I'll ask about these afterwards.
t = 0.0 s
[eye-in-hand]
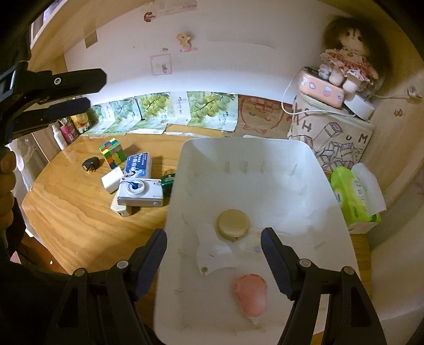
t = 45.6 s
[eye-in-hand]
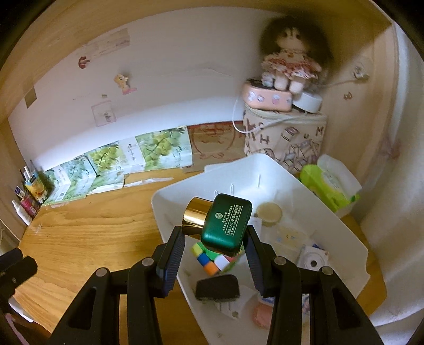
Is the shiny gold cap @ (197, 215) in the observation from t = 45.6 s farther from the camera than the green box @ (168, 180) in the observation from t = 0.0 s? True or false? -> false
